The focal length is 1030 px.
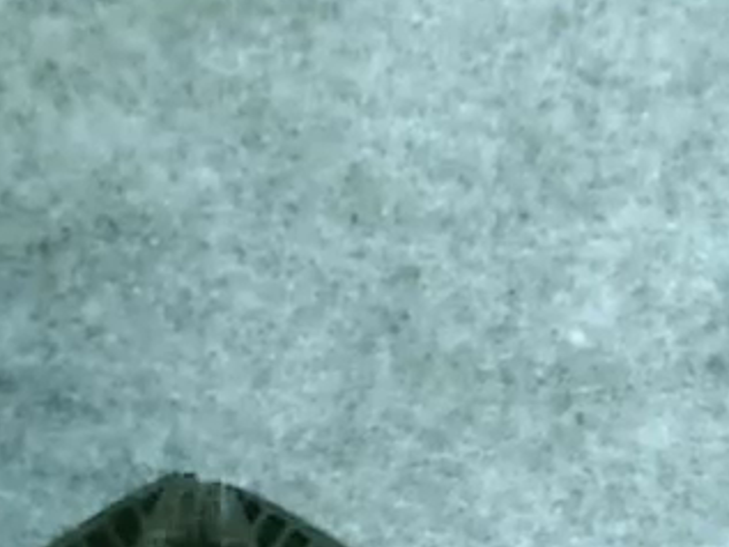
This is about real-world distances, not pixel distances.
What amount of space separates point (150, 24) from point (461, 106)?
0.133 feet

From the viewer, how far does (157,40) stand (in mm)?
127

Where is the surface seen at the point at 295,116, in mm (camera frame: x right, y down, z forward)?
(-9, -20, 130)

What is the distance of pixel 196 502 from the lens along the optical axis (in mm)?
111

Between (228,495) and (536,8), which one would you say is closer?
(228,495)

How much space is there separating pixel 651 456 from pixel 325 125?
6.0cm

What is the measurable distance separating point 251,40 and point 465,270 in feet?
0.130

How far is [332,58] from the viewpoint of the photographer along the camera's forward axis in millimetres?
132

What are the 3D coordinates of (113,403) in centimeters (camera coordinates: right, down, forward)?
(-3.0, 1.6, 12.3)

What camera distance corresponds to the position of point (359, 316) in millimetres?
130

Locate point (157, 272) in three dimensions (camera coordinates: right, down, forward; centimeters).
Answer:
(-2.5, 0.0, 12.5)

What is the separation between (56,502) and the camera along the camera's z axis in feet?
0.397

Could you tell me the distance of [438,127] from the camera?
13.4 cm

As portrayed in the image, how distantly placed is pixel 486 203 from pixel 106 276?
49 mm

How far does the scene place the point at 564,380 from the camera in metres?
0.135

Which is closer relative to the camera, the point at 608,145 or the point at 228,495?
the point at 228,495

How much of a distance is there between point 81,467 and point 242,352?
0.078 ft

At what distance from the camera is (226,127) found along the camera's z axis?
0.128m

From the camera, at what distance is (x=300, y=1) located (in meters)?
0.131

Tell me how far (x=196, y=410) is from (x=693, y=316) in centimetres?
6.6
